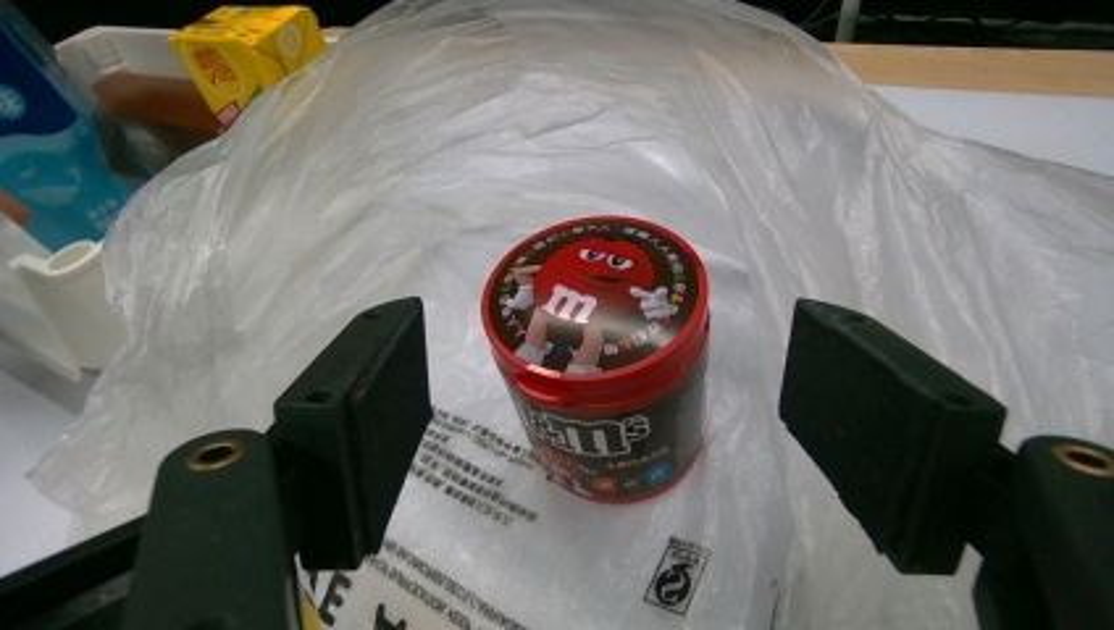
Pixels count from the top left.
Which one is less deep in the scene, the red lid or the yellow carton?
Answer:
The red lid.
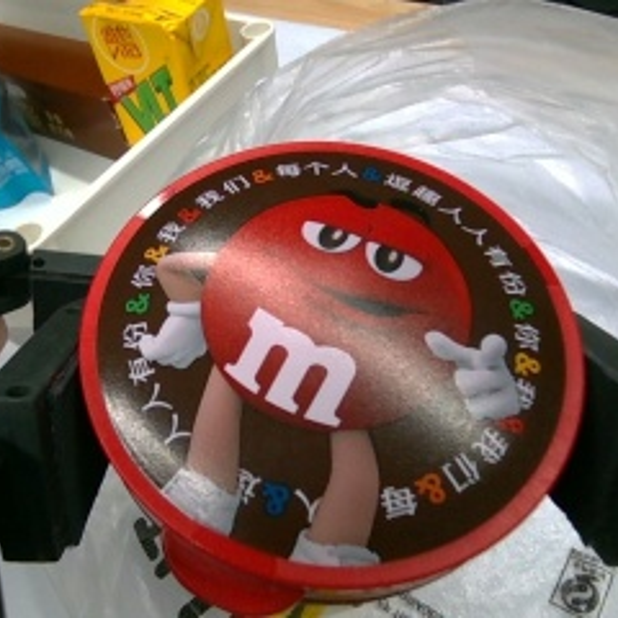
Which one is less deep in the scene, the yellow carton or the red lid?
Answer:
The red lid.
